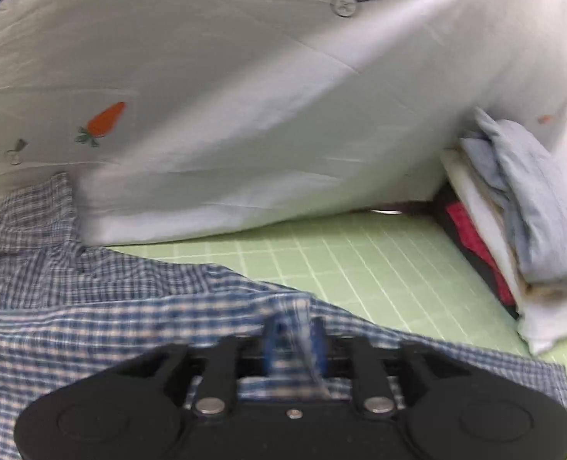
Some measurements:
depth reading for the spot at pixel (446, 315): 11.7 in
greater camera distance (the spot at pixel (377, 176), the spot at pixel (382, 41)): the spot at pixel (377, 176)
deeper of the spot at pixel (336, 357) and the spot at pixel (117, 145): the spot at pixel (117, 145)
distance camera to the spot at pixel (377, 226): 17.0 in
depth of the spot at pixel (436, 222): 19.1 in
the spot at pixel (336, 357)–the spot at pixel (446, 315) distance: 11.2 in
